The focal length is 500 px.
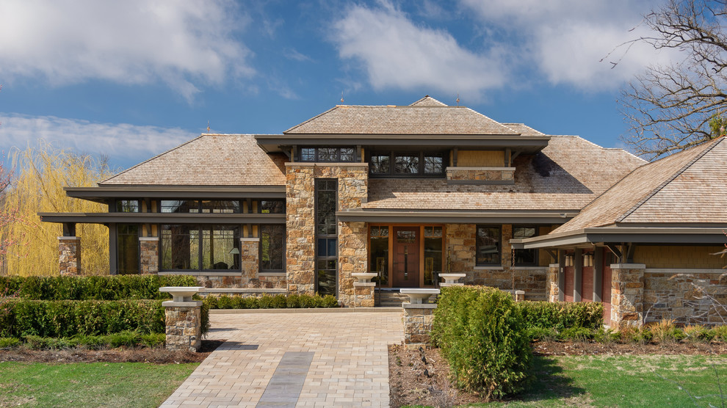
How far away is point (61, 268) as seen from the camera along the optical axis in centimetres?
1886

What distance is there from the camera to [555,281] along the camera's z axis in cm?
1644

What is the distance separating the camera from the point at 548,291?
1748 centimetres

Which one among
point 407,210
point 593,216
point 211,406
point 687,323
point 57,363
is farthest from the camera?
point 407,210

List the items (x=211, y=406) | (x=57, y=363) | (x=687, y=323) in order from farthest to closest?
1. (x=687, y=323)
2. (x=57, y=363)
3. (x=211, y=406)

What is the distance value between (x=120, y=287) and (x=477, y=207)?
39.3 ft

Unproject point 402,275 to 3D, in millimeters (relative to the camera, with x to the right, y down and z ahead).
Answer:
(1504, 2742, 19156)

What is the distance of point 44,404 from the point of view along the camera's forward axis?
732 centimetres

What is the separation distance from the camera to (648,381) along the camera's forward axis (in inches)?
315

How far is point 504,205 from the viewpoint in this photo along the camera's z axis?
18.3 metres

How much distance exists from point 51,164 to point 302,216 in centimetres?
1386

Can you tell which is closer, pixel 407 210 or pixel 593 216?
pixel 593 216

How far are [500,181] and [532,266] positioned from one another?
3.42 meters

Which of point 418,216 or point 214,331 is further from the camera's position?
point 418,216

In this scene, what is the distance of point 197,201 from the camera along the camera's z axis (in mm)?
19453

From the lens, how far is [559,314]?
1104 centimetres

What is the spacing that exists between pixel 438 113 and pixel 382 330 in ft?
35.0

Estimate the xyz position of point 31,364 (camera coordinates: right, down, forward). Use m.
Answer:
(-6.17, 2.99, 9.31)

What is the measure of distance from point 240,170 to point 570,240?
13.1 m

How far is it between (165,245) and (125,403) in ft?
42.0

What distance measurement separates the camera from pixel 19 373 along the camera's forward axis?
870 cm

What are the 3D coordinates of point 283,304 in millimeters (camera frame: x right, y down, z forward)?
(-2717, 3419, 17062)

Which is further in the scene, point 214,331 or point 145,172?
point 145,172
